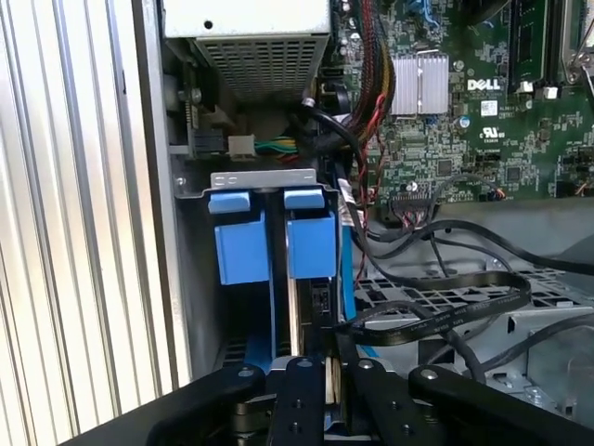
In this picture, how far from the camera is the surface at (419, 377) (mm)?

95 millimeters

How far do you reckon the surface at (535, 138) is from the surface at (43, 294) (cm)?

42.6 centimeters

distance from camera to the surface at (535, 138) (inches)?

11.8 inches

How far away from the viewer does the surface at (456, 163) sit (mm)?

298 millimeters

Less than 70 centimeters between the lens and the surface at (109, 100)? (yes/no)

yes

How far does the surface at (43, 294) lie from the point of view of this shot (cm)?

30.1 centimeters

